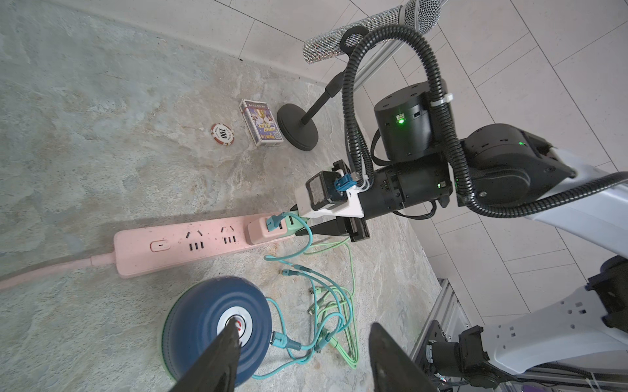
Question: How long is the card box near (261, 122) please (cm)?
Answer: About 9.3 cm

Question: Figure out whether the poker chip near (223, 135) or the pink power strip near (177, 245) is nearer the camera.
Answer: The pink power strip

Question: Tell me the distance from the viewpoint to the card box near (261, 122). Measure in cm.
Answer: About 42.3 cm

